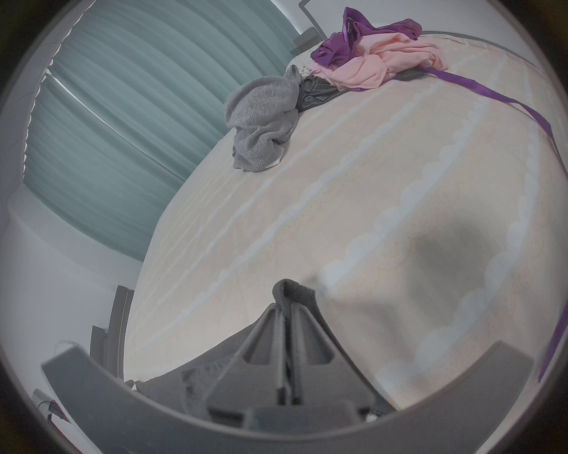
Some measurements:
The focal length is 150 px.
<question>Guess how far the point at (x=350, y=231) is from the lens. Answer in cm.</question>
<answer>The point at (x=350, y=231) has a depth from the camera of 10.9 centimetres.</answer>
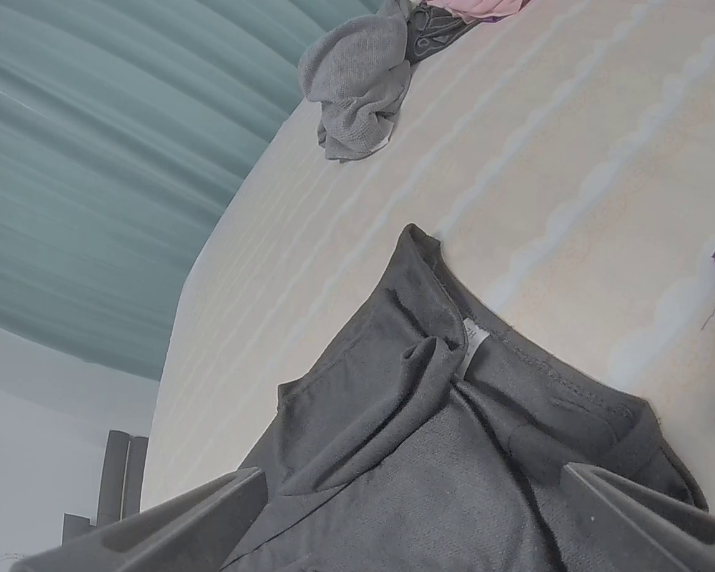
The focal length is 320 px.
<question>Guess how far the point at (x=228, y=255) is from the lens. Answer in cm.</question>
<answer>The point at (x=228, y=255) has a depth from the camera of 82.5 centimetres.</answer>
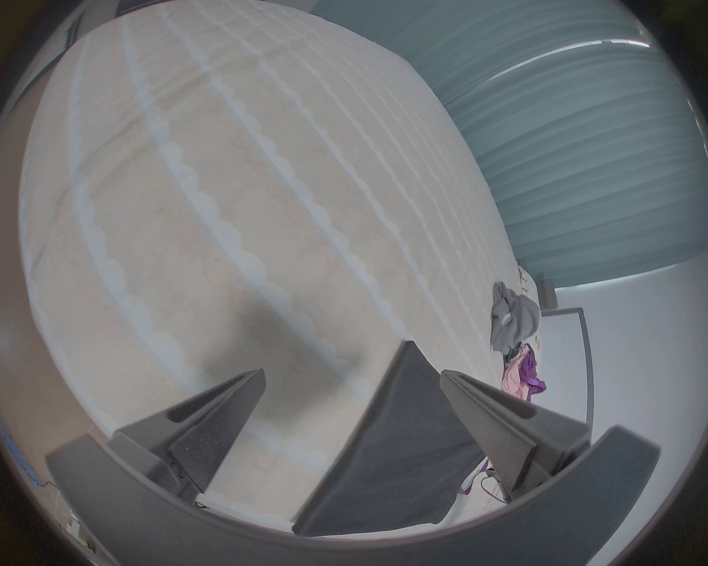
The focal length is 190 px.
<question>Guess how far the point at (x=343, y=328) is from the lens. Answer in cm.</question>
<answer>The point at (x=343, y=328) has a depth from the camera of 16.3 centimetres.</answer>
